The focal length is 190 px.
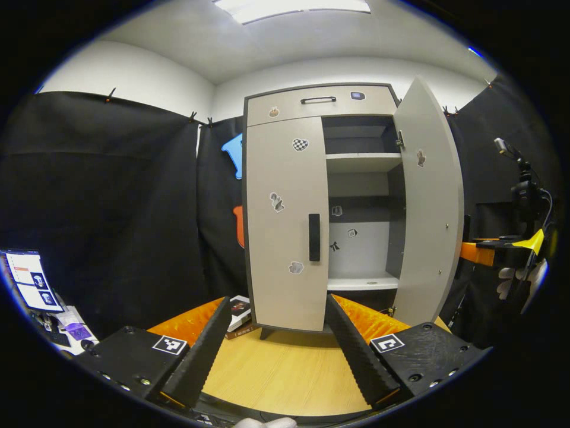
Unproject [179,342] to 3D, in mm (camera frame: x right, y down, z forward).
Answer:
(-52, 72, 62)

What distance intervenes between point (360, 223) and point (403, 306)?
414mm

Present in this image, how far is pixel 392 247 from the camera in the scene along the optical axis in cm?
62.2

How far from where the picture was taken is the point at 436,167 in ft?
0.926

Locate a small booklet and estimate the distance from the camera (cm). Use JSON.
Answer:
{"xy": [239, 308], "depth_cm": 71.3}

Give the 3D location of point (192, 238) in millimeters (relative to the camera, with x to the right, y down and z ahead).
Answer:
(-566, 169, 1051)

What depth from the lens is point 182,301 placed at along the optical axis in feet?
3.040

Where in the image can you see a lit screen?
(31,279)

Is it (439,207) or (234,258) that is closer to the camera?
(439,207)

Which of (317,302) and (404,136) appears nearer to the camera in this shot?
(404,136)

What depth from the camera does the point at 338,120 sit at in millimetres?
521

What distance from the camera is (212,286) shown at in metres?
1.130

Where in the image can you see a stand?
[524,190]

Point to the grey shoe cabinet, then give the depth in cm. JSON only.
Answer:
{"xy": [319, 102], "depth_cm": 49.3}

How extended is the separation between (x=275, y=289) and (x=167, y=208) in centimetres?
78.6

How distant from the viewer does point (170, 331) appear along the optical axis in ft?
0.249

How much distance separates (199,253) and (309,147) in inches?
38.61

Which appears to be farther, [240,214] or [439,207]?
[240,214]

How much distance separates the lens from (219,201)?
43.05 inches

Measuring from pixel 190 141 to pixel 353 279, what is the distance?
1225 millimetres

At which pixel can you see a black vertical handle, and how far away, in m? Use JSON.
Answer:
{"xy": [314, 238], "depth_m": 0.482}

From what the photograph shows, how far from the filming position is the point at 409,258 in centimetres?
42.5
